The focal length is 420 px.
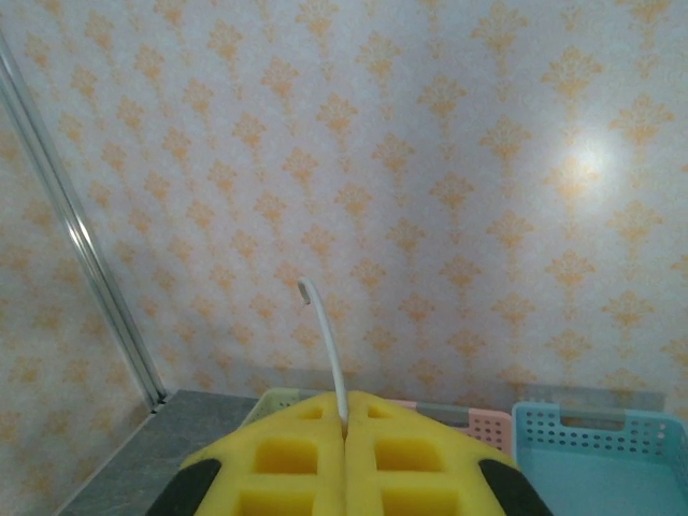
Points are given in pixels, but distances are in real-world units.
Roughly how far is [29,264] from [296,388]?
0.537 m

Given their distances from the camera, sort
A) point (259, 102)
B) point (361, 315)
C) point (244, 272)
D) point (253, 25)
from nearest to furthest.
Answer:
point (253, 25), point (259, 102), point (361, 315), point (244, 272)

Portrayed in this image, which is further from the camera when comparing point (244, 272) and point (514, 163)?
point (244, 272)

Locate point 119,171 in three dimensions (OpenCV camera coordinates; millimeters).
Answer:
(-410, -149, 748)

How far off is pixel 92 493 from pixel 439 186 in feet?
2.566

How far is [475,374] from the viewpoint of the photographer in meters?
0.676

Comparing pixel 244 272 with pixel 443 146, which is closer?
pixel 443 146

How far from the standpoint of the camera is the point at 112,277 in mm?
872

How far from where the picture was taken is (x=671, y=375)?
0.571 metres

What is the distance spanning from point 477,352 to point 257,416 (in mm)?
389

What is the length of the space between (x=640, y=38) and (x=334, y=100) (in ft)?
1.144

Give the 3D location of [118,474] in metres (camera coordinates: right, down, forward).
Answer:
(-0.417, 0.400, 0.756)

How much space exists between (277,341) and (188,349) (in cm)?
23.3

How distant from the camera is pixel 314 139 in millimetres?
601

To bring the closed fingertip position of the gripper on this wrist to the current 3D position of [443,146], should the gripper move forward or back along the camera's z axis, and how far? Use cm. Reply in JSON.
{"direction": "forward", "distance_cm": 45.2}

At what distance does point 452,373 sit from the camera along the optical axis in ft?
2.270

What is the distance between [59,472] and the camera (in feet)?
2.564

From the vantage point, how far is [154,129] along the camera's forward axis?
0.685m

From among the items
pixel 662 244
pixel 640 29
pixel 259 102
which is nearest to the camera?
pixel 640 29

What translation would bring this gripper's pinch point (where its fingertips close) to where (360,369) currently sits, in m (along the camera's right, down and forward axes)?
(0.022, 0.171, 0.661)

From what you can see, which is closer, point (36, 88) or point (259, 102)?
point (259, 102)

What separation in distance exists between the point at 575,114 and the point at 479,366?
1.282 feet

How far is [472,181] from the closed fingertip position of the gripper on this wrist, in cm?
50.4

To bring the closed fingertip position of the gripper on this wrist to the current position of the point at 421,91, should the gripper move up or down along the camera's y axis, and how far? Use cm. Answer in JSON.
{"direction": "up", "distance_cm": 23.9}

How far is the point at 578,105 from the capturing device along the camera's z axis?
1.559ft

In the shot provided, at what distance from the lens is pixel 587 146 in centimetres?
49.0

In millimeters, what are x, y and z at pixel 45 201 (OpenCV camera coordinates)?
(-566, -99, 779)
